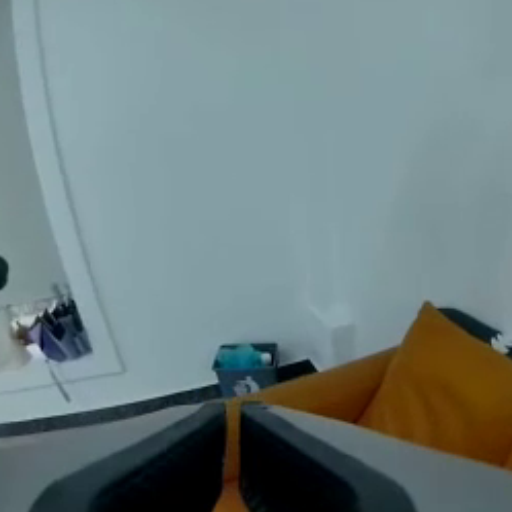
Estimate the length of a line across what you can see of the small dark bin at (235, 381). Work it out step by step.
Real span ≈ 25.9 cm
Edge pixels: (214, 370), (276, 370)
Span in the image = 276 - 214 = 62 px
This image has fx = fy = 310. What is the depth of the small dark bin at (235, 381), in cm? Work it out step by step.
Distance from the camera = focal length * real span / span in the image = 310 * 25.9 / 62 = 129.5 cm
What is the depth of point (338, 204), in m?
1.129
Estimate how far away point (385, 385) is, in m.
0.632
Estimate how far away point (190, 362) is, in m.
1.359
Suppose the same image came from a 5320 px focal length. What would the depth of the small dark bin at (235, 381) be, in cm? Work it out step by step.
Distance from the camera = focal length * real span / span in the image = 5320 * 25.9 / 62 = 2222.4 cm
